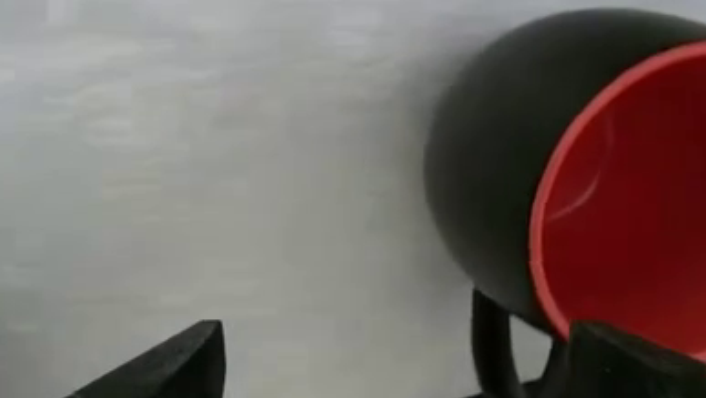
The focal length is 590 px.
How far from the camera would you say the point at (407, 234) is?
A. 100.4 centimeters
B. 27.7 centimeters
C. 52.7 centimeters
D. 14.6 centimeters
B
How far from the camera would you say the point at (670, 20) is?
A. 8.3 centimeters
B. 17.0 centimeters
B
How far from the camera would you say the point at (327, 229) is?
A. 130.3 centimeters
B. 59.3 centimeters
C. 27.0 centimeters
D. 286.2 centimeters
C
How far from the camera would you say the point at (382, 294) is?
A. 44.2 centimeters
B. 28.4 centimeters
B
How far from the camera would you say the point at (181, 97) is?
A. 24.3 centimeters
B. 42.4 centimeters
A
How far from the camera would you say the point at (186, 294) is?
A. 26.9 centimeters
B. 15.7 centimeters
A
